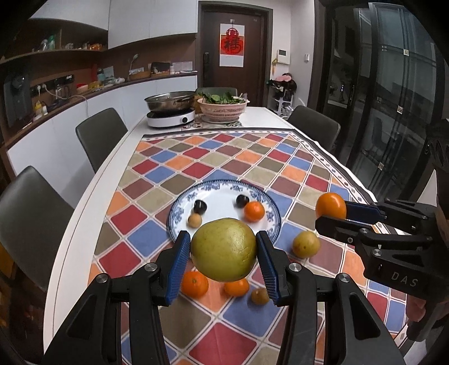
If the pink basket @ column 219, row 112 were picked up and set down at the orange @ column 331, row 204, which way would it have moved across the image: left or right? right
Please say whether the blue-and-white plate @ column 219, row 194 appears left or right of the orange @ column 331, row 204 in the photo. left
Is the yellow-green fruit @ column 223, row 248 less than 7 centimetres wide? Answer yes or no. yes
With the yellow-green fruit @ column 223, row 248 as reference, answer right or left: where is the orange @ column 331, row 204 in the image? right
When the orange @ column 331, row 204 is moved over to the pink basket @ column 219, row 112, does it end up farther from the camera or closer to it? farther
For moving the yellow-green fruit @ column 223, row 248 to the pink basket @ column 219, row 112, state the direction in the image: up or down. up
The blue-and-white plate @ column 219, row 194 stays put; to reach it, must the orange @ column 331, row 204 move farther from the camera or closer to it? farther
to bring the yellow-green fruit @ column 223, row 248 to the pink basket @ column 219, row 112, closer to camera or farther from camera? farther
